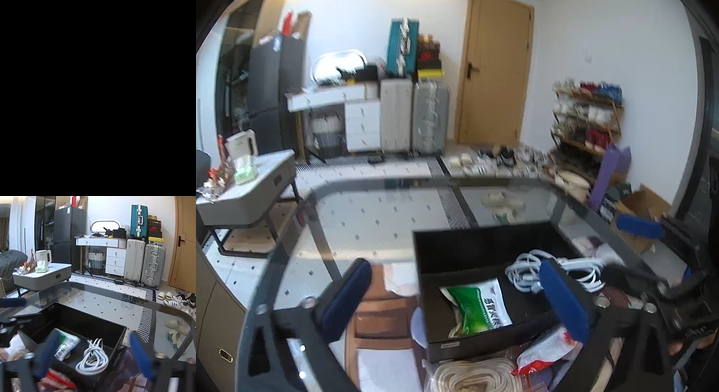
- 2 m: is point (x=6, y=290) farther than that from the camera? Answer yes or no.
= No.
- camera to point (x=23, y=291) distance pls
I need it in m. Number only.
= 1.38
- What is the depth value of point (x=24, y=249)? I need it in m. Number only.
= 2.84
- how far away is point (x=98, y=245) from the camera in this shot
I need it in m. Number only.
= 1.99
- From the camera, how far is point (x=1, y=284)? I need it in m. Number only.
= 0.58
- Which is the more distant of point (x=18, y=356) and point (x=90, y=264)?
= point (x=90, y=264)
